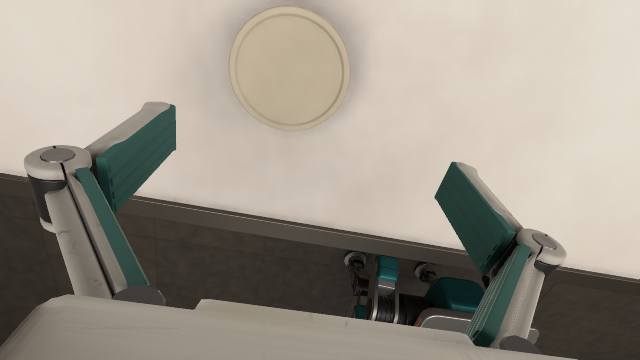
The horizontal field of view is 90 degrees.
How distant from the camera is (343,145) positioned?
36.3 centimetres

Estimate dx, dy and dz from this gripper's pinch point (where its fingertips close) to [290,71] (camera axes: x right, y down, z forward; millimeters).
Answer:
(-22, -76, 94)

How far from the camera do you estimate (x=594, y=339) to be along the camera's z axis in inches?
67.92

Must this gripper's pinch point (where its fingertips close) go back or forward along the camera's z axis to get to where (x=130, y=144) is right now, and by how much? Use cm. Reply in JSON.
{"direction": "back", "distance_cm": 5.1}

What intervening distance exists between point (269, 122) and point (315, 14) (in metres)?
0.095

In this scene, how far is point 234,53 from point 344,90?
0.308ft

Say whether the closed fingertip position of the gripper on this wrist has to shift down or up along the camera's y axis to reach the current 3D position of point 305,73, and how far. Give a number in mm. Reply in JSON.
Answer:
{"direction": "up", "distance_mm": 75}

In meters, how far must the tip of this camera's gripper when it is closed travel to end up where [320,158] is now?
0.200

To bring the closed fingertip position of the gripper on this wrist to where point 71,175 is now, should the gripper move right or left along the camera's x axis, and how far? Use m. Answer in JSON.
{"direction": "left", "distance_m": 0.073}

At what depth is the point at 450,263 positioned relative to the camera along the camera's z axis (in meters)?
0.449

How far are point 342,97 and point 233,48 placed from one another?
9.6cm

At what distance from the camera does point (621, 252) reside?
1.481 ft

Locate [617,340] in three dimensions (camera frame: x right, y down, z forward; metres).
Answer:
(1.599, 0.863, 1.732)

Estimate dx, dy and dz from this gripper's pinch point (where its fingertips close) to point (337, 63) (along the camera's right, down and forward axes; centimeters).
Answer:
(1.6, -8.2, 9.2)

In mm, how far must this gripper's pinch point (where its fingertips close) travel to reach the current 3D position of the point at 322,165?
204

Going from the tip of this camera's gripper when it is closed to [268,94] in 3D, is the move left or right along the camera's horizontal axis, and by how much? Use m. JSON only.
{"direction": "left", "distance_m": 0.042}

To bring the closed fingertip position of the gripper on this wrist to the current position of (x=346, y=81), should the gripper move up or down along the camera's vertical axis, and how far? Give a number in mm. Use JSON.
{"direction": "up", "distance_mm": 69}

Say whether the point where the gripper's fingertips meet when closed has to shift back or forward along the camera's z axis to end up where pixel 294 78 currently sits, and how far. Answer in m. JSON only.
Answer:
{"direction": "forward", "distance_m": 0.097}

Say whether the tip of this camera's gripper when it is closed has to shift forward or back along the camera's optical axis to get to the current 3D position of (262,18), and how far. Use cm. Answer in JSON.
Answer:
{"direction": "forward", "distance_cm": 7.3}

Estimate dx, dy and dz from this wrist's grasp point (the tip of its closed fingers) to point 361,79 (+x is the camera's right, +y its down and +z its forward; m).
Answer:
(0.044, -0.088, 0.154)
